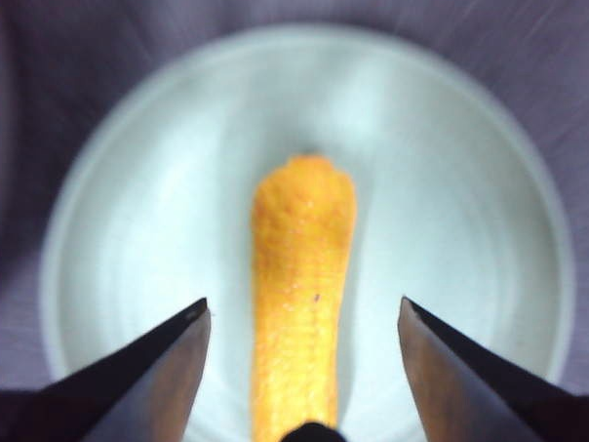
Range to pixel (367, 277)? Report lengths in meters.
0.191 meters

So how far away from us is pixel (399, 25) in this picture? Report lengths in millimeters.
186 millimeters

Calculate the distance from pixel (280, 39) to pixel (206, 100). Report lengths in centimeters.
3.6 centimeters

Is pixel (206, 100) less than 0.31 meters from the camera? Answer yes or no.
yes

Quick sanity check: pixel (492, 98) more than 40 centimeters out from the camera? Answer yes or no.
no

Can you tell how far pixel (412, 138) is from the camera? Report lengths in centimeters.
18.0 centimeters

